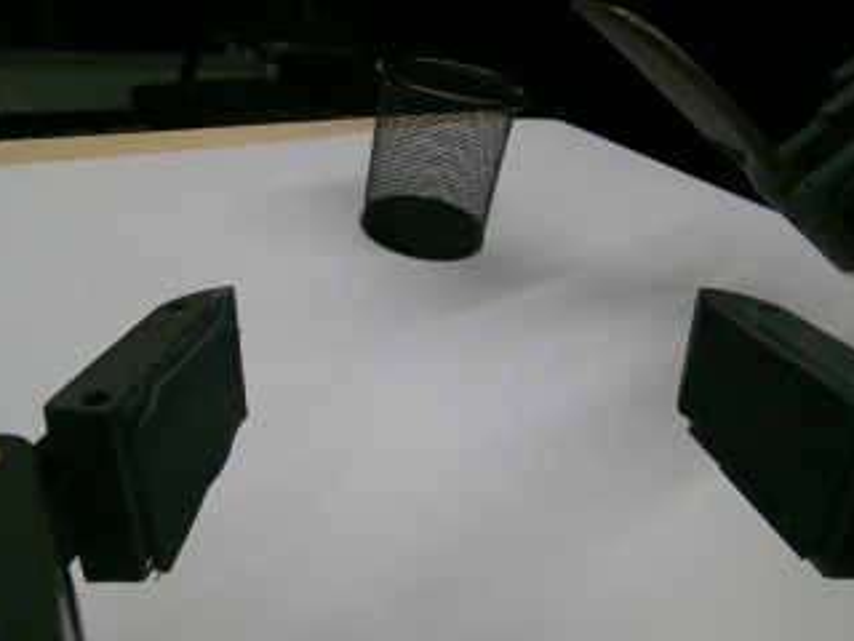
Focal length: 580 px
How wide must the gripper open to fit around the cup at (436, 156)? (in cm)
Looks like 7.7cm.
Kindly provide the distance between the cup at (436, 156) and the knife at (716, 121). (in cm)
14.1cm or so.
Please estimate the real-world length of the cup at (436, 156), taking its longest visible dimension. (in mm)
About 128mm.
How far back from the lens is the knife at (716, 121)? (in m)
About 0.243m from the camera.
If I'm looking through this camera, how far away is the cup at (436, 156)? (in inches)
Estimated at 12.7in.
